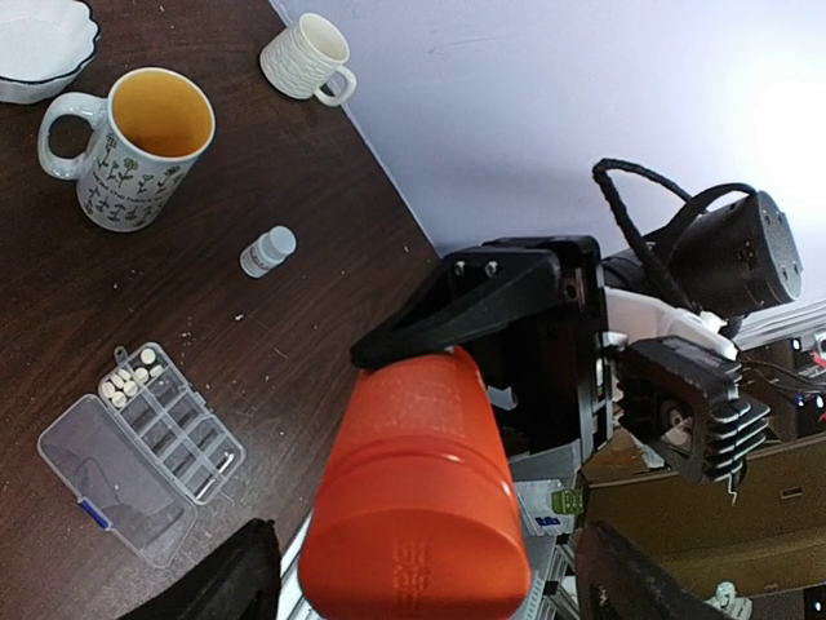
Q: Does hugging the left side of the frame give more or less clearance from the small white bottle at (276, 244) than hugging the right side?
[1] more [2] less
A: 2
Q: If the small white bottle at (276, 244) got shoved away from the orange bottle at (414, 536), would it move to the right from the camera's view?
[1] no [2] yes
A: 1
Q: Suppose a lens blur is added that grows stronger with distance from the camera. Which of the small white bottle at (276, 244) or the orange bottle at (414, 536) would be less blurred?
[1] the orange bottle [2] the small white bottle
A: 1
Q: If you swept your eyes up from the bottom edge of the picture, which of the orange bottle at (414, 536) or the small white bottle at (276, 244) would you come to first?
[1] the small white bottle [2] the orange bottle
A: 2
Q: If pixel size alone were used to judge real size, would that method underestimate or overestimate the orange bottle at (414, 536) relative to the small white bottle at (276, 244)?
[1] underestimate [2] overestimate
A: 2
